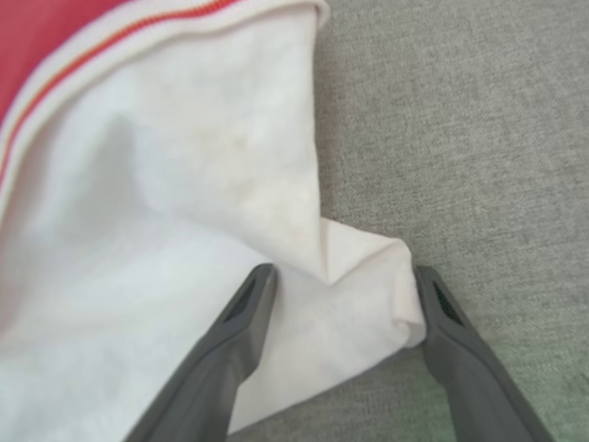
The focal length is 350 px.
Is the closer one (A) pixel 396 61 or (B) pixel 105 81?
(B) pixel 105 81

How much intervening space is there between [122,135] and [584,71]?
133 mm

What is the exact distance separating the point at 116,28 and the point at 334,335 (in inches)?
3.43

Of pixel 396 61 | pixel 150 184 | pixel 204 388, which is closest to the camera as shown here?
pixel 204 388

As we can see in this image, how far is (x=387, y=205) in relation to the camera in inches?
3.94

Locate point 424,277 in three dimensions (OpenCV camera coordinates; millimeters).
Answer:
(33, 14, 86)

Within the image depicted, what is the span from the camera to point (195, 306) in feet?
0.331

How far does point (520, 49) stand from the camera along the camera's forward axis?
105 mm

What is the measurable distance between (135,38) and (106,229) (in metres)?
0.050

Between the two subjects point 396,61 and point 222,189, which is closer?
point 222,189

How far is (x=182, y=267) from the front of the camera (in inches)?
4.07

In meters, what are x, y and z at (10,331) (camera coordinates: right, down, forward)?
(-0.080, 0.031, 0.108)

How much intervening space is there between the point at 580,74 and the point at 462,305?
0.083 meters

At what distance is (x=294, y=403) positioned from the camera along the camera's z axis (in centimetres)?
9.0

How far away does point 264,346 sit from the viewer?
0.302ft

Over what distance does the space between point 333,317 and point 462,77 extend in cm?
8.6

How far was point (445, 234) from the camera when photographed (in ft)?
0.303

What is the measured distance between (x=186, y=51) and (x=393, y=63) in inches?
2.73

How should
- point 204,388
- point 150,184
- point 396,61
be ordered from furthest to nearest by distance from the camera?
1. point 396,61
2. point 150,184
3. point 204,388

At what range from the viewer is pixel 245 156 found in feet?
0.288

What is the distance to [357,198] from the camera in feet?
0.340

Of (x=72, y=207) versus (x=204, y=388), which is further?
(x=72, y=207)

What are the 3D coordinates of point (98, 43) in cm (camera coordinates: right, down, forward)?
(-4.3, -3.9, 8.2)
